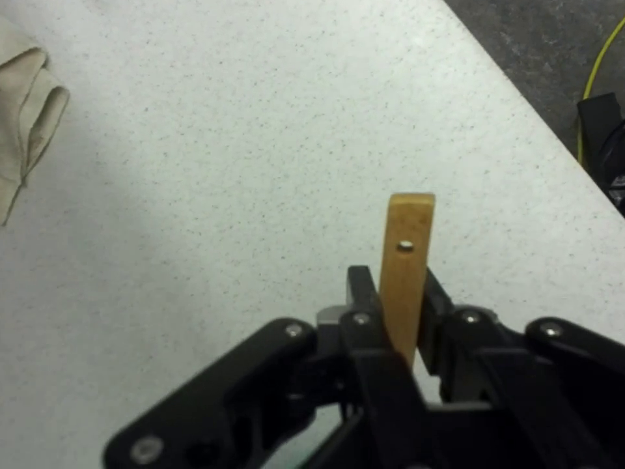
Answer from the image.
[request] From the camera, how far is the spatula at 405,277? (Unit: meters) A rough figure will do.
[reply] 0.14 metres
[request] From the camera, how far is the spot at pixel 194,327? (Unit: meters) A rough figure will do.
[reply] 0.35 metres
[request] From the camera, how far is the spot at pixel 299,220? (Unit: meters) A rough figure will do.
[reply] 0.33 metres
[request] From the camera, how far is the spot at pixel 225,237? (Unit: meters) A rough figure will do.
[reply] 0.34 metres
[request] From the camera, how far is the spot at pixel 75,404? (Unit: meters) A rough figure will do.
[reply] 0.37 metres
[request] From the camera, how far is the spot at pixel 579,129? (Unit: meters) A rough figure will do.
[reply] 1.07 metres
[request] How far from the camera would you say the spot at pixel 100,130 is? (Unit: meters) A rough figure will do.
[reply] 0.37 metres
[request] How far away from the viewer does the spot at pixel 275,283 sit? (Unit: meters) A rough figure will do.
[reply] 0.33 metres
